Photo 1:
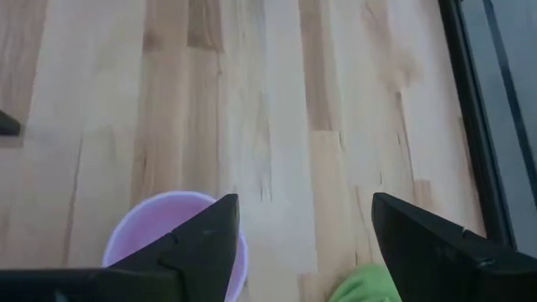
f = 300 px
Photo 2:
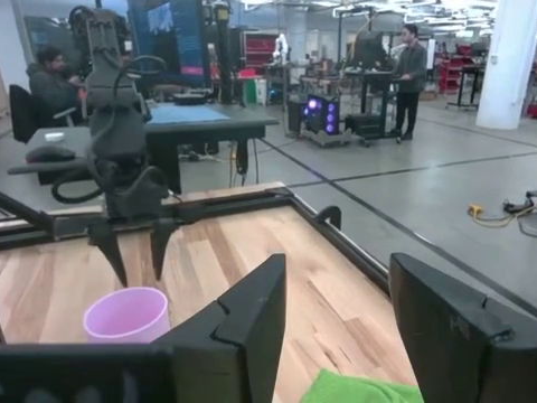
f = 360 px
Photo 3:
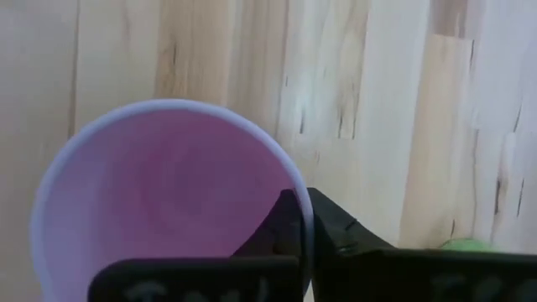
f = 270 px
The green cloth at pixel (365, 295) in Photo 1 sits 27.4 cm from the camera.
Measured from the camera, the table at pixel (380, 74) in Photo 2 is 468.6 cm away.
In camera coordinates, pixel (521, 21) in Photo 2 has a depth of 441.7 cm.
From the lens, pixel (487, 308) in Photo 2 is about 6.5 cm away.
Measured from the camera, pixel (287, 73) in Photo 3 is 17.2 cm away.
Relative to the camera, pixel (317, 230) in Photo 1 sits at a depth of 30.9 cm.
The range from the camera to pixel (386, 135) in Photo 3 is 18.7 cm.
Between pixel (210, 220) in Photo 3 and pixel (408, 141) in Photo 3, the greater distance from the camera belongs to pixel (408, 141) in Photo 3.
